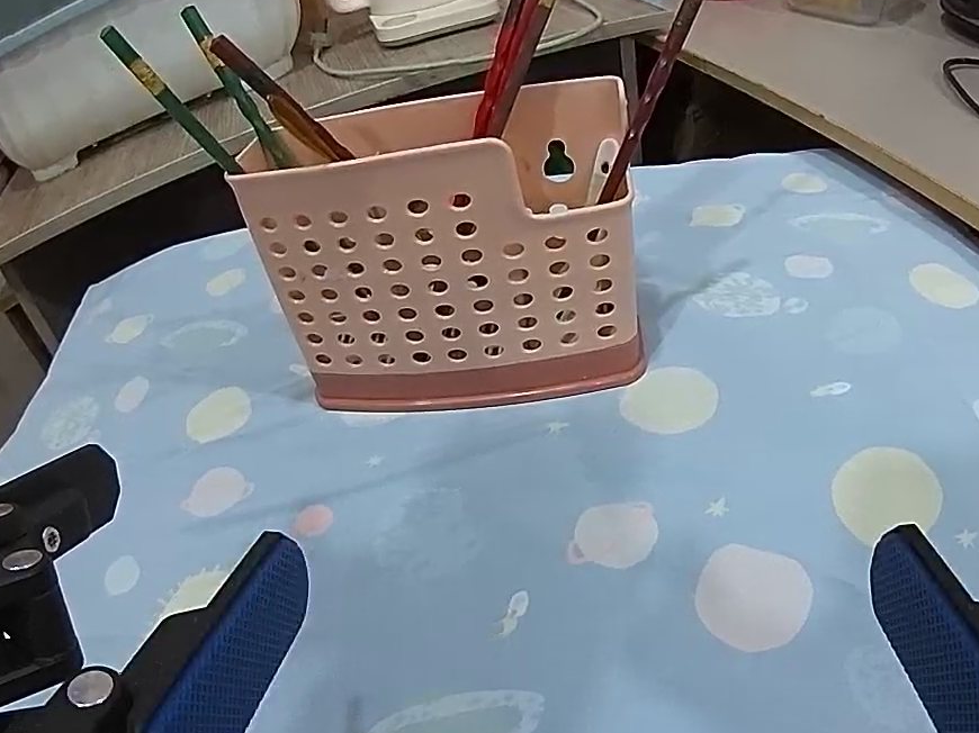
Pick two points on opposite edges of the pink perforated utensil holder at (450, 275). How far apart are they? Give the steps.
Actual size ≈ 15.9 cm
Edge pixels: (421, 102), (464, 406)
Size in pixels = sqrt((464 - 421)^2 + (406 - 102)^2) = 307 px
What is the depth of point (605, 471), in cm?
32.3
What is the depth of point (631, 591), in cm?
27.4
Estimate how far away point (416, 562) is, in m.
0.294
